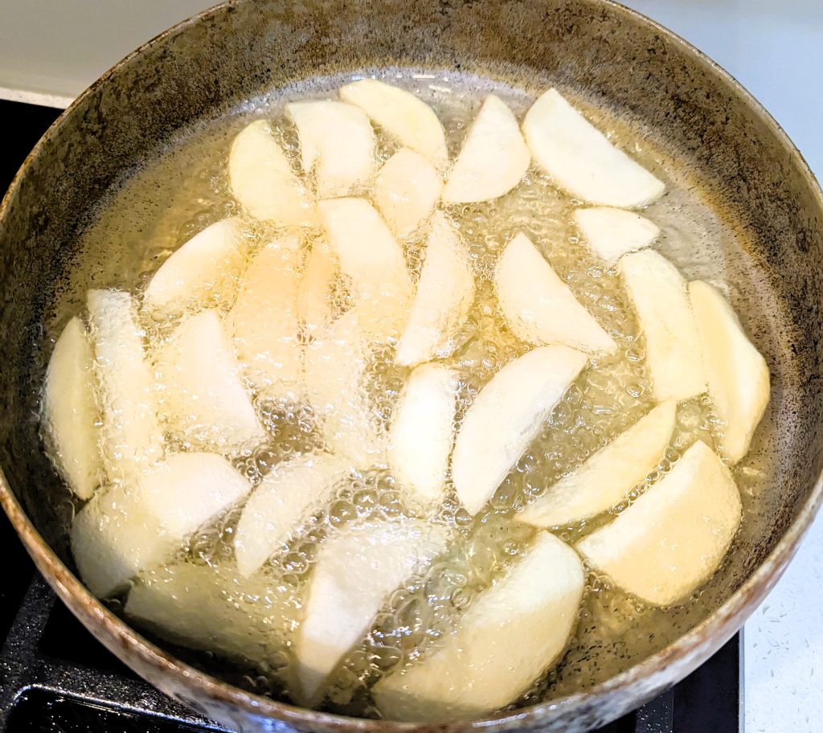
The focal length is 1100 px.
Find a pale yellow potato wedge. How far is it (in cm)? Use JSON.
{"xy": [493, 642], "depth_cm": 33.3}
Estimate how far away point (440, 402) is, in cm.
37.3
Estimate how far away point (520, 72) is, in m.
0.457
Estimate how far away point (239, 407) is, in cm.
37.0
